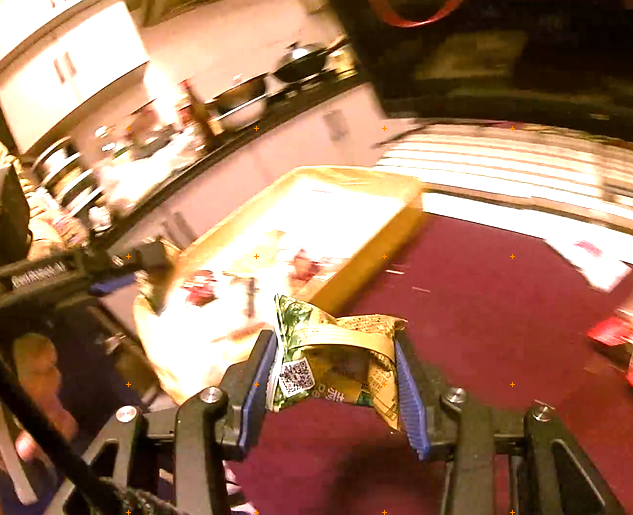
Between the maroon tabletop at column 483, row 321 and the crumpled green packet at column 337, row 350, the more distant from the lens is the maroon tabletop.
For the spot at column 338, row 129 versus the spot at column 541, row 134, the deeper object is the spot at column 338, row 129.
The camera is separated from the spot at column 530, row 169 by 247 millimeters.
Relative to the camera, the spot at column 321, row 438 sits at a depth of 175 millimeters.
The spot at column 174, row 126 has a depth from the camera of 1177 millimeters.
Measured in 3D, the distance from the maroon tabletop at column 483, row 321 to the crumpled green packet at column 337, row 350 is 138 millimeters.
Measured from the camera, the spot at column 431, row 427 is 66 millimeters away.
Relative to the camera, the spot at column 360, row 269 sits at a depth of 264 millimeters.
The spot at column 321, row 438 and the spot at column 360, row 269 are 147 millimeters apart.
